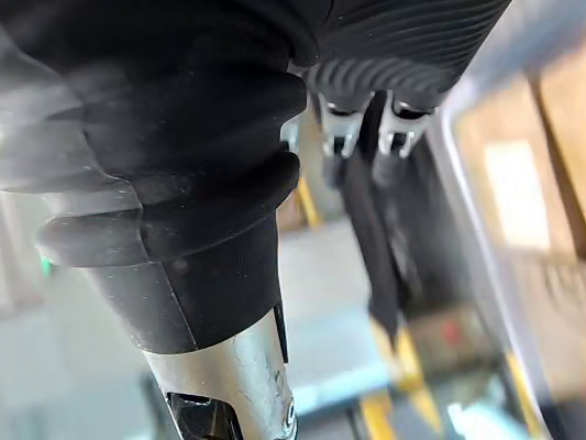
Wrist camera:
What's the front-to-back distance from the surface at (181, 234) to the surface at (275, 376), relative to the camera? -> 3.4 centimetres
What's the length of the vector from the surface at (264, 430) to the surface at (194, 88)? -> 9.1 centimetres
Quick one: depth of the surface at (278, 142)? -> 6.6 centimetres
